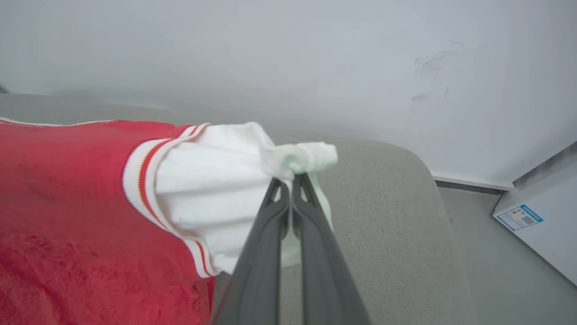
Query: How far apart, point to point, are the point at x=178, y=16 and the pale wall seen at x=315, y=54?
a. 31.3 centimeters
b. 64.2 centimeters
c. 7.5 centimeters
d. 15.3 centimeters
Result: a
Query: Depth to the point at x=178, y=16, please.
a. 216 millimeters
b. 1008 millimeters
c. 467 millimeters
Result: c
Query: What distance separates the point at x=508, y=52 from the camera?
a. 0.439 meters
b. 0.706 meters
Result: a
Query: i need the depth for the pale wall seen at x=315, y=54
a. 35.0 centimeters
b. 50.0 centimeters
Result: b
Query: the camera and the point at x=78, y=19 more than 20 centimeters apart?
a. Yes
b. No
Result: a
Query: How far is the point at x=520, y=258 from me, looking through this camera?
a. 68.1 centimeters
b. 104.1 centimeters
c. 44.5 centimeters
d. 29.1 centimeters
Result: a
